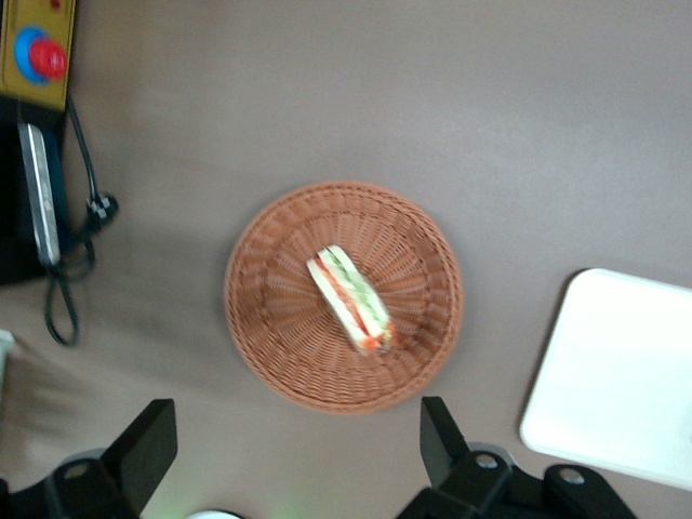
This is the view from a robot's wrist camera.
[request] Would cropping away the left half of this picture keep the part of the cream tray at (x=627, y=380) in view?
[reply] yes
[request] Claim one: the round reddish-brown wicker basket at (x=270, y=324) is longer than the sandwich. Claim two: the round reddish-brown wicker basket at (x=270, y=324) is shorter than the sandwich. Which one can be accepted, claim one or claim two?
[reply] claim one
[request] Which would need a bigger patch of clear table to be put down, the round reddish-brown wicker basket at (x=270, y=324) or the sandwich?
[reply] the round reddish-brown wicker basket
